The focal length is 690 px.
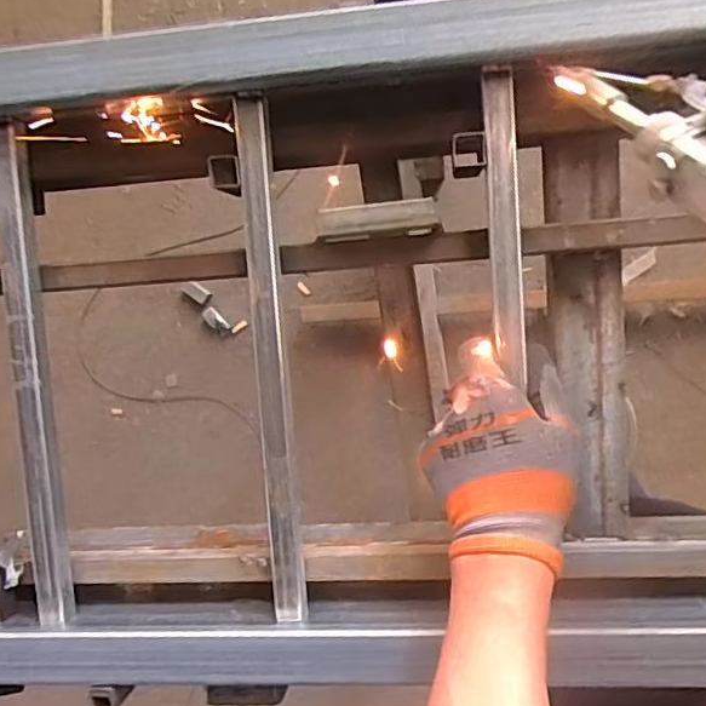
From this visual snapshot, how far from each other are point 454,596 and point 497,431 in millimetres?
103

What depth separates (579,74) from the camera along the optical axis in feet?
1.323

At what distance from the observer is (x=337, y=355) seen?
1.345 metres

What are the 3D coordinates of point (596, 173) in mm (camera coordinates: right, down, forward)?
(170, -125, 486)

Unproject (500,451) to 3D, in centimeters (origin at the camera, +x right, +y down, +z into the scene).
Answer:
(9.0, 6.0, 42.5)

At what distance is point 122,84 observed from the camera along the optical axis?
462 mm

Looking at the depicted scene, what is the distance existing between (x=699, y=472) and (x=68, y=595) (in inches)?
44.49

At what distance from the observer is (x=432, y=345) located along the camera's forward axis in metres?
1.091

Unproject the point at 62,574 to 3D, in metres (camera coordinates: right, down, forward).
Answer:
(-0.221, 0.169, 0.529)

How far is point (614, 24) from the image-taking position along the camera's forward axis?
1.367 ft

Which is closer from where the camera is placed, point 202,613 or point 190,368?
point 202,613

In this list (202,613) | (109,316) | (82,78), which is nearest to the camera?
(82,78)

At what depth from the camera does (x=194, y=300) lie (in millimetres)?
1370

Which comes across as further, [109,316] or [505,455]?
[109,316]

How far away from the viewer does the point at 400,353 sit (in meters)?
0.561

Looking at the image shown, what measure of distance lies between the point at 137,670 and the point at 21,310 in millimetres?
274

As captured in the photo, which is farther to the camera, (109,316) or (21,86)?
(109,316)

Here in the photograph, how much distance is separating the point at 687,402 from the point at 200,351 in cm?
94.2

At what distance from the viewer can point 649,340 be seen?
126.2cm

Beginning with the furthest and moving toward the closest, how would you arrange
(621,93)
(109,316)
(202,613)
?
1. (109,316)
2. (202,613)
3. (621,93)

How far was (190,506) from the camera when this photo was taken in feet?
4.835

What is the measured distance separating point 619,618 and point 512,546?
0.121 metres

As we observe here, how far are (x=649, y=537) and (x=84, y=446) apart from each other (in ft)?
4.094
